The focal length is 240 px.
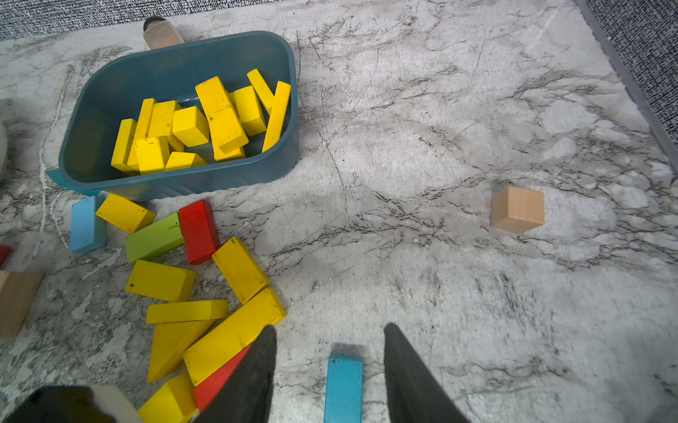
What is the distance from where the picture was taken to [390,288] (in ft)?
0.75

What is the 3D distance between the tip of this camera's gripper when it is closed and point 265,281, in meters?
0.15

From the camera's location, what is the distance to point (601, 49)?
0.30 m

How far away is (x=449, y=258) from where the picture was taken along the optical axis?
0.763ft

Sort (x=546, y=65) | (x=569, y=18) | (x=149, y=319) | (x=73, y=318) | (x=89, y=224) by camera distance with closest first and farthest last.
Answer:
(x=149, y=319) → (x=73, y=318) → (x=89, y=224) → (x=546, y=65) → (x=569, y=18)

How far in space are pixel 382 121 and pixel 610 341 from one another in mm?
281

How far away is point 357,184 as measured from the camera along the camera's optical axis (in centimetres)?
26.9

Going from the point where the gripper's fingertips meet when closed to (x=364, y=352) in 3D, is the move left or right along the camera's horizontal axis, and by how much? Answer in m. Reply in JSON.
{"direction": "right", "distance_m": 0.031}

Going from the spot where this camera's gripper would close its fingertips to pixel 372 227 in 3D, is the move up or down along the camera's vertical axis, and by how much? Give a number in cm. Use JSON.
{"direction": "up", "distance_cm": 2.9}

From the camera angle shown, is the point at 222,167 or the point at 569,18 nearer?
the point at 222,167

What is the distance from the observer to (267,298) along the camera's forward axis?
0.22 metres

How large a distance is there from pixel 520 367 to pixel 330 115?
0.30m

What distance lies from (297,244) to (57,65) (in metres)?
0.52

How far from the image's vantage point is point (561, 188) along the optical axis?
0.805 ft

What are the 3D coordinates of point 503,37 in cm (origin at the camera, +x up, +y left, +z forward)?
(21.3, -23.6, 32.2)

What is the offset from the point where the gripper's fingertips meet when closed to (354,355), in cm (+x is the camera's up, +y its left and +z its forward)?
(-7.5, -2.1, 11.8)

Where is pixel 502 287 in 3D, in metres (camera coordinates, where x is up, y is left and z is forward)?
(-0.071, -0.160, 0.219)

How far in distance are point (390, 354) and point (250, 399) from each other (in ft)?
0.17

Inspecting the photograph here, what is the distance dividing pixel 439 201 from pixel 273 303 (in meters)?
0.19

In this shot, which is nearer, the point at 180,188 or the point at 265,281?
the point at 265,281

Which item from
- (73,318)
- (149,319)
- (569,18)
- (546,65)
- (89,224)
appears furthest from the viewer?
(569,18)

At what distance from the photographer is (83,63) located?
1.301 feet

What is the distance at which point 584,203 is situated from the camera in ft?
0.78

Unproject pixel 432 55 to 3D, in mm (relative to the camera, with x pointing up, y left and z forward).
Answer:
(191, -139, 323)

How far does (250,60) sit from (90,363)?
1.143ft

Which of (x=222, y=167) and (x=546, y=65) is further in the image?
(x=546, y=65)

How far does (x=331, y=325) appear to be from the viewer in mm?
222
